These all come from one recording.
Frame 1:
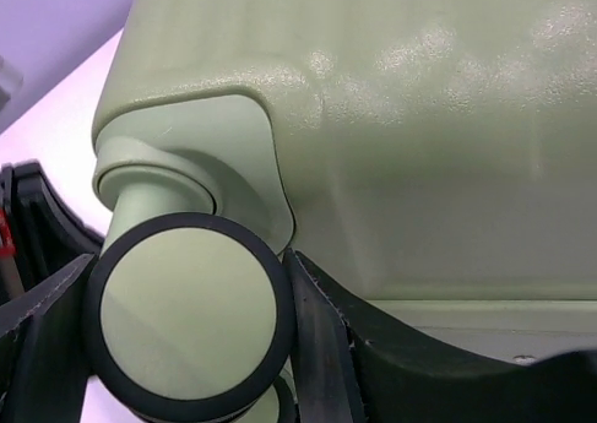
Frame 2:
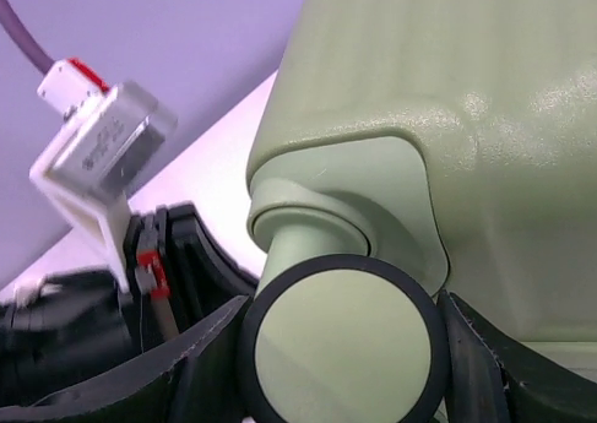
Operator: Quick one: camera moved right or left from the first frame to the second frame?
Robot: left
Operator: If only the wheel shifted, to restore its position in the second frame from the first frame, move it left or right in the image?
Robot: right
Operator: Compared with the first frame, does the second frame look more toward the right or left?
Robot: left
